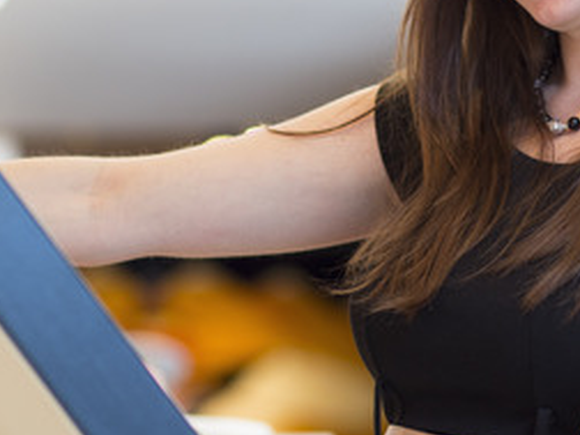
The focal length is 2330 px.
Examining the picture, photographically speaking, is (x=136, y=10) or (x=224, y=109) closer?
(x=136, y=10)

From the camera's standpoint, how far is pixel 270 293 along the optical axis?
478 inches

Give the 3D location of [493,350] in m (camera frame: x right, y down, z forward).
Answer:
(0.13, 0.08, 1.45)

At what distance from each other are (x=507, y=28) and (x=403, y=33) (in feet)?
0.28

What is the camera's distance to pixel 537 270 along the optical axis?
1448mm

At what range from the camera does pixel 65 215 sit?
1632 millimetres

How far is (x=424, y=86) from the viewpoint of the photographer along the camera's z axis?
5.33ft

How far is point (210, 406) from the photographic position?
1162 cm

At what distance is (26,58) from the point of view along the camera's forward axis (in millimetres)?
8408

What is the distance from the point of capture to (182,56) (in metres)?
8.33

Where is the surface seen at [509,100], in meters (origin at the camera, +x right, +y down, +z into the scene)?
(0.15, -0.08, 1.59)

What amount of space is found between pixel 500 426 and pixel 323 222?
26cm

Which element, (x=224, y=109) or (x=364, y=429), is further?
(x=364, y=429)

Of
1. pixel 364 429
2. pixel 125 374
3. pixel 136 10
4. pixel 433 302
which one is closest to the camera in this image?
pixel 125 374

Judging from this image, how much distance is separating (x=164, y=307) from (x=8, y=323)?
11075 mm

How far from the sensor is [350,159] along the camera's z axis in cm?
166

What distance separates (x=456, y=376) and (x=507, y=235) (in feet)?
0.31

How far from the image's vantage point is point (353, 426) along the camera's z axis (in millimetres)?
11218

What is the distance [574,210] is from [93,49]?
685 centimetres

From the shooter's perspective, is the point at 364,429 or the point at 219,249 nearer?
the point at 219,249

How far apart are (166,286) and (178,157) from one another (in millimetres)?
10441

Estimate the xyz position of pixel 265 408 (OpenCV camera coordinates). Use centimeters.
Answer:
(-11, 90, 1105)

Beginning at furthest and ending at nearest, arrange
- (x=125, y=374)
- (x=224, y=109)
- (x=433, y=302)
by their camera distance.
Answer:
(x=224, y=109)
(x=433, y=302)
(x=125, y=374)
